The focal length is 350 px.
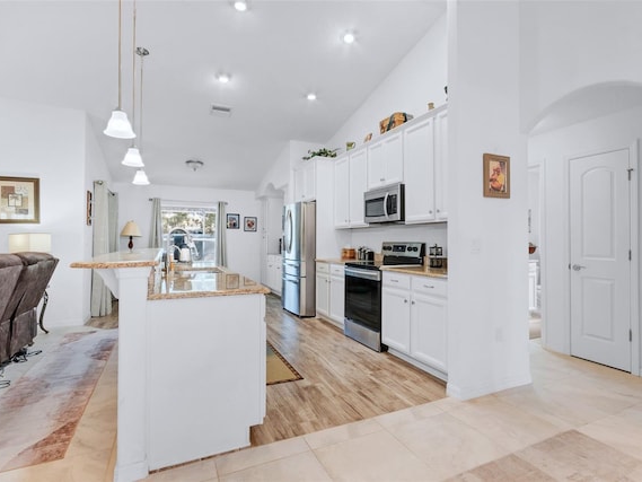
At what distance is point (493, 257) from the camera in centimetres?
271

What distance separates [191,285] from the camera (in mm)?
2183

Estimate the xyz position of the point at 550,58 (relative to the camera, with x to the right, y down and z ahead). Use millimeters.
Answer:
(1766, -1407, 2628)

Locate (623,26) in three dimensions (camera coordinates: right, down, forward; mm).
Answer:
(1957, -1387, 2188)

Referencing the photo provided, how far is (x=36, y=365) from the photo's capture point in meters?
3.42

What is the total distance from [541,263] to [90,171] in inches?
238

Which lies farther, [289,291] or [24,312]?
[289,291]

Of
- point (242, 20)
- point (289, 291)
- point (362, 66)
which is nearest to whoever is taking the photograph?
point (242, 20)

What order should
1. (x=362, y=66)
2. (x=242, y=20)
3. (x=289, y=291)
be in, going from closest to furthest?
1. (x=242, y=20)
2. (x=362, y=66)
3. (x=289, y=291)

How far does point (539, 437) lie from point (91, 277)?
5.78 meters

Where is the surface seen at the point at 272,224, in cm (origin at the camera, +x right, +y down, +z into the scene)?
(-111, -39, 817)

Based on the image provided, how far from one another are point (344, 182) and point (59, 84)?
3.66 meters

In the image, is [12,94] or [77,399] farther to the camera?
[12,94]

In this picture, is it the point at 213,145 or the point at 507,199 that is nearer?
the point at 507,199

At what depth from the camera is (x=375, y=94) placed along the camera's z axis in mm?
4816

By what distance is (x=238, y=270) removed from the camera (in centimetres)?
846

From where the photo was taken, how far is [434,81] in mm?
3806

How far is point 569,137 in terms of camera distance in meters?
3.44

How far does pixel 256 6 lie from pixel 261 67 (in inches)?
35.0

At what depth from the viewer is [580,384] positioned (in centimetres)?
275

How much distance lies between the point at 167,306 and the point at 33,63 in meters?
3.91

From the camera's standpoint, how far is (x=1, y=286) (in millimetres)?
2784

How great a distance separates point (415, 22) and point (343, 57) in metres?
0.88
